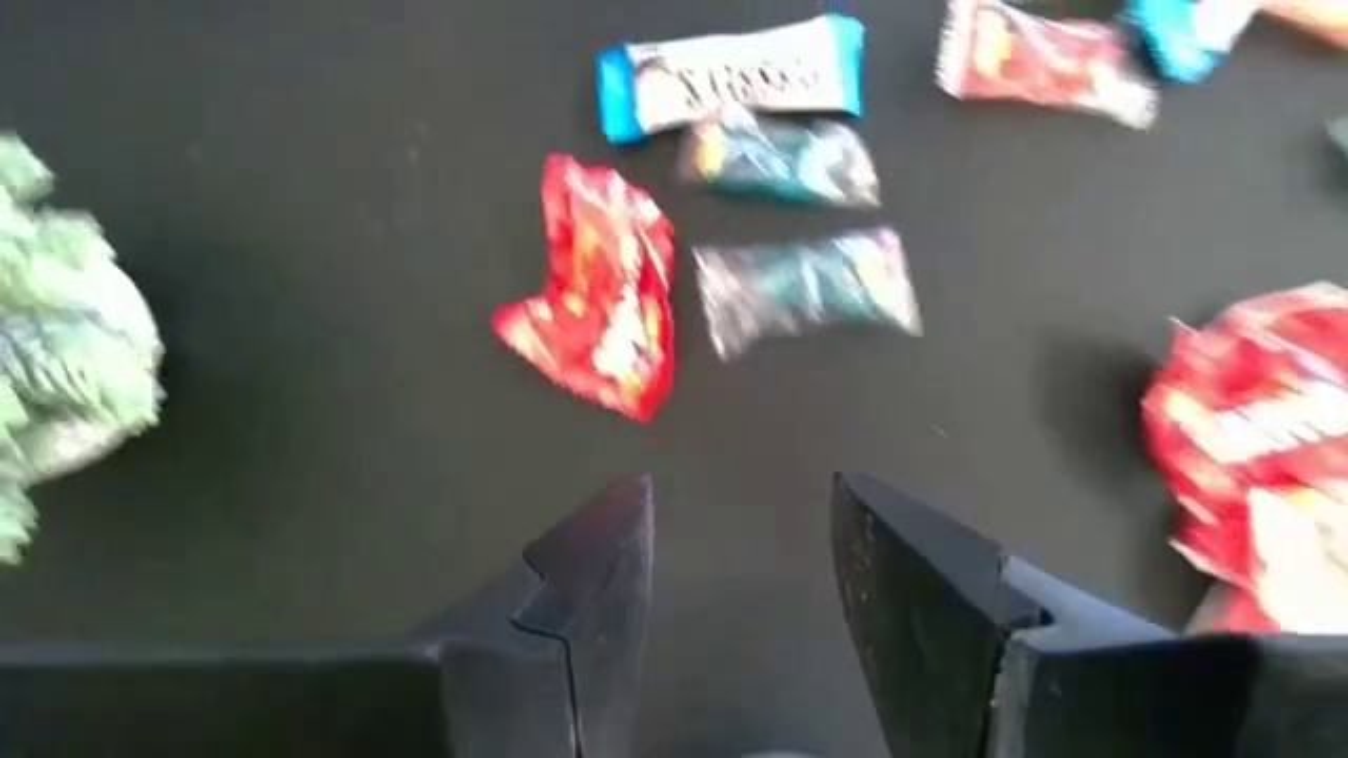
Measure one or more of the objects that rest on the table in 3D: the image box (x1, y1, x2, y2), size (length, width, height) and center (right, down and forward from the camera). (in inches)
1. red candy wrapper: [493, 156, 674, 421], [3.1, 2.5, 0.7], [-1.0, -1.3, 9.7] in

